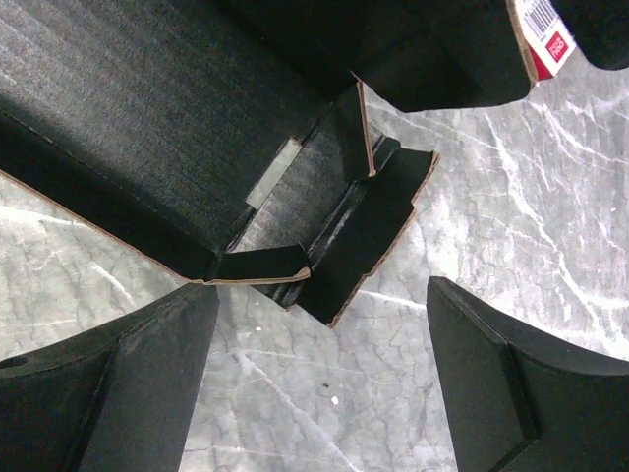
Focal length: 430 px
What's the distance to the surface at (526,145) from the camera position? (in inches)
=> 7.9 in.
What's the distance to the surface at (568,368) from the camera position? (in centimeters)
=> 6.3 cm.
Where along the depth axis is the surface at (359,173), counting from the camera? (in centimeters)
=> 15.6 cm.
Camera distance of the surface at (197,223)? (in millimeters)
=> 157 mm.
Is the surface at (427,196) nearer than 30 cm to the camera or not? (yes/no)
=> Yes.
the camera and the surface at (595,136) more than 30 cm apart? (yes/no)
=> No.
